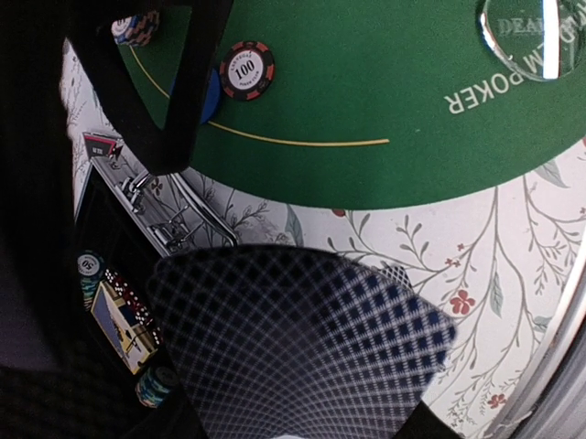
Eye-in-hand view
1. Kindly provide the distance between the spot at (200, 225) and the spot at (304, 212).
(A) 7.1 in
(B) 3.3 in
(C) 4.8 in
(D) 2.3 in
B
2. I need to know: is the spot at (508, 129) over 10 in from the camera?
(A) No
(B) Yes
A
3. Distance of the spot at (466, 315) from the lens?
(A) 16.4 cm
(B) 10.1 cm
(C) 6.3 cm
A
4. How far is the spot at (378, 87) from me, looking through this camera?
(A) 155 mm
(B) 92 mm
A
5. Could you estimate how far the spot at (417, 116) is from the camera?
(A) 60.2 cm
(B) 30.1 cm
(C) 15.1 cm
C
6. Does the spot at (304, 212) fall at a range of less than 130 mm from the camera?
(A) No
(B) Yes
A
